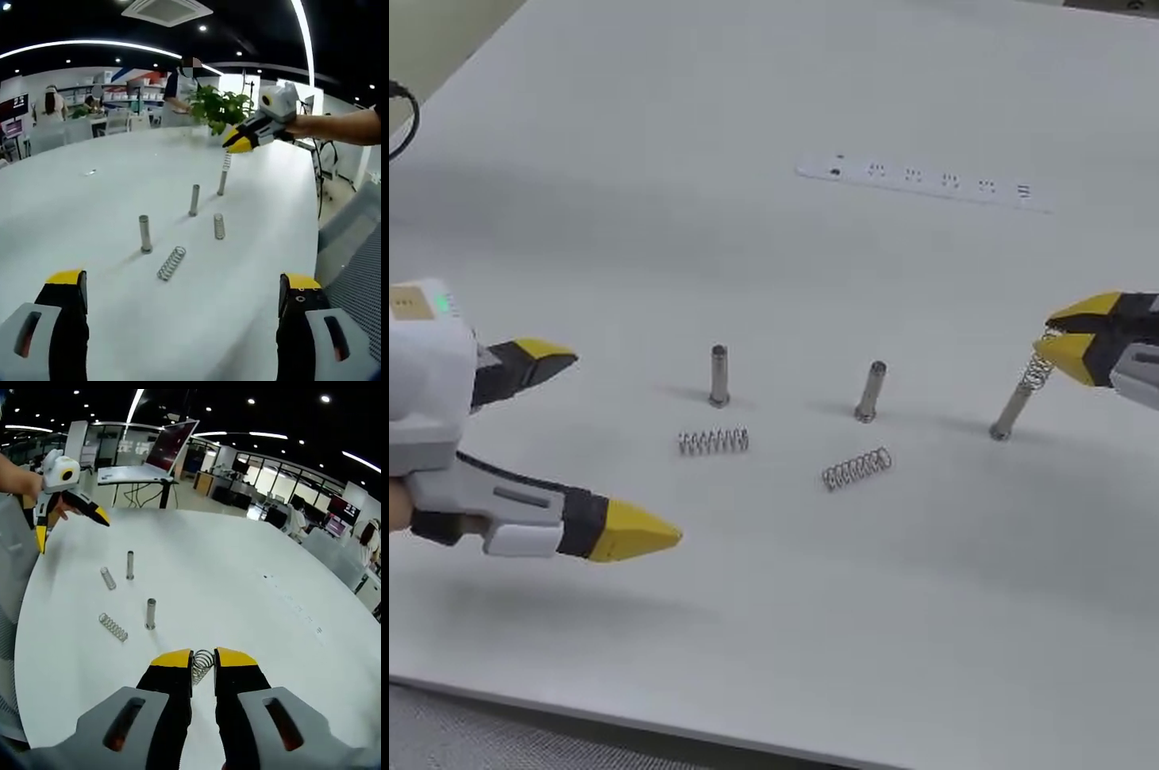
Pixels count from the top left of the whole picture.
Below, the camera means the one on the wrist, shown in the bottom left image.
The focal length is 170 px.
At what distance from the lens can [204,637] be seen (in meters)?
0.253

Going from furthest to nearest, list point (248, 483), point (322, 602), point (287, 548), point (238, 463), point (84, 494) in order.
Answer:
point (248, 483), point (238, 463), point (287, 548), point (322, 602), point (84, 494)

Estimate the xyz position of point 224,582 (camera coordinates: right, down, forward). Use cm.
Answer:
(7.8, 0.8, 37.6)

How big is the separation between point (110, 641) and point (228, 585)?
0.882 ft

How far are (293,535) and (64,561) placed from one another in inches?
108.57

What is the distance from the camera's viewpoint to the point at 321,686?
0.195m

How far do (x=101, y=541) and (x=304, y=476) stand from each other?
20.399ft

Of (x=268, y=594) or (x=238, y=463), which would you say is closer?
(x=268, y=594)

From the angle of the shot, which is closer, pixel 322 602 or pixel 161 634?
pixel 161 634

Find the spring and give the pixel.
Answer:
(203,666)

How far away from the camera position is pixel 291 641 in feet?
0.914

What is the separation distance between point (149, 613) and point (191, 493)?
16.839 feet

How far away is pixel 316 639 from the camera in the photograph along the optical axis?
291 mm

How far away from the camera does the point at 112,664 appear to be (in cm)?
18.2

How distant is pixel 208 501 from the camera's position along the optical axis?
14.625 ft

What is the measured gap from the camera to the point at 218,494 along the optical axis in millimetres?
4696

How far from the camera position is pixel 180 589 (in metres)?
0.326

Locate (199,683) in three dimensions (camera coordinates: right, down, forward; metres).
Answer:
(0.010, 0.138, 0.191)
